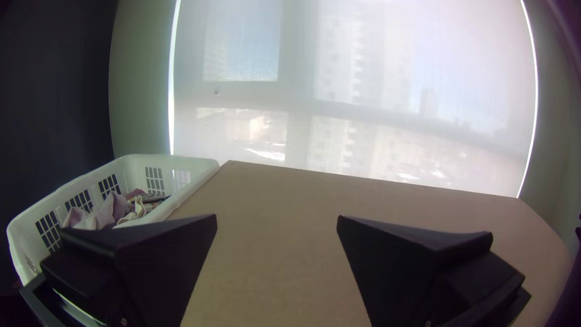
Please tell me the depth of the surface at column 187, row 284 as seen from the camera. Answer in cm. 7.2 cm
Let me know the depth of the surface at column 324, row 129. Answer in cm. 73.9 cm
The surface at column 125, row 106 — depth (cm)? 87.6 cm
Please determine how far apart the surface at column 187, row 284 and the surface at column 364, row 122 are. Answer in cm. 75.5 cm
Under 14 cm from the camera, the surface at column 165, row 247? yes
For the log: distance between the surface at column 165, row 247 and the surface at column 324, row 129 (cm)? 73.2 cm
The surface at column 115, row 51 and the surface at column 125, row 106: distance (cm)? 36.2 cm
What's the camera's distance to the surface at column 366, row 26 (cm)? 57.1 cm
